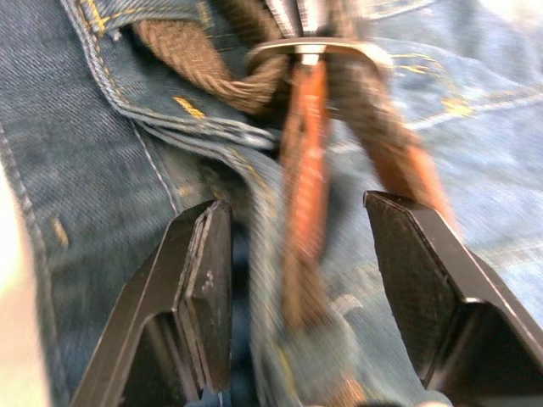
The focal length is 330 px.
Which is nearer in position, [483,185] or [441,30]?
[483,185]

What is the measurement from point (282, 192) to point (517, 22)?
261mm

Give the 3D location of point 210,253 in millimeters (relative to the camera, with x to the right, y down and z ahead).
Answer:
(-14, 12, 75)

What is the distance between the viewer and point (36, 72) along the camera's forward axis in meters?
0.10

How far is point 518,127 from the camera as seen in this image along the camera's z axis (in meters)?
0.20

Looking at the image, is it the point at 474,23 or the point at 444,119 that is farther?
the point at 474,23

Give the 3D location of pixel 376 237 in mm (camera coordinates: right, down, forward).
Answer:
(32, 11, 101)

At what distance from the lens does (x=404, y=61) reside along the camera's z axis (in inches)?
7.13

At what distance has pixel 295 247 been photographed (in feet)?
0.27

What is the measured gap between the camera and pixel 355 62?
0.10m

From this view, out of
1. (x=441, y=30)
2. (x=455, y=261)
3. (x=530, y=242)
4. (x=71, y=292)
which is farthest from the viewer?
(x=441, y=30)

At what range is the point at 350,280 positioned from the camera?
113mm

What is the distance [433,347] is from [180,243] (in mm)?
57

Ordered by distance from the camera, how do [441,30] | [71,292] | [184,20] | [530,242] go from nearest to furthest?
[71,292], [184,20], [530,242], [441,30]

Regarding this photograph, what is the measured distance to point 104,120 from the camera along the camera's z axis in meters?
0.10

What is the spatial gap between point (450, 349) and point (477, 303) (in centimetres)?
1.2

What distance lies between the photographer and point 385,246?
0.303ft

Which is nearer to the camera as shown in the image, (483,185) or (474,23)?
(483,185)

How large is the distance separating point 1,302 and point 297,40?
106mm

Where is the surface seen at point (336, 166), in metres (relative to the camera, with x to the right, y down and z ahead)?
(0.025, -0.014, 0.131)

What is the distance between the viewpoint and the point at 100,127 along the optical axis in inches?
4.08
